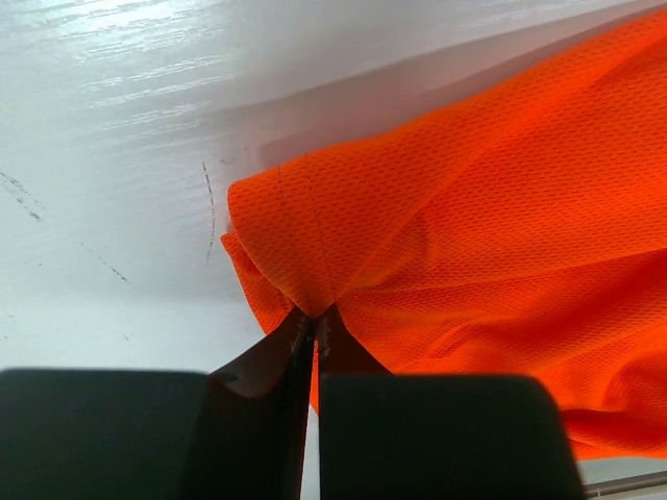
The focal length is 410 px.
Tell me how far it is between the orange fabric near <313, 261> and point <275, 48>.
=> 5.7 centimeters
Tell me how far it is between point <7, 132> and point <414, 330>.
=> 13.8 centimeters
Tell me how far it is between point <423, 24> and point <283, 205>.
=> 5.7 centimeters
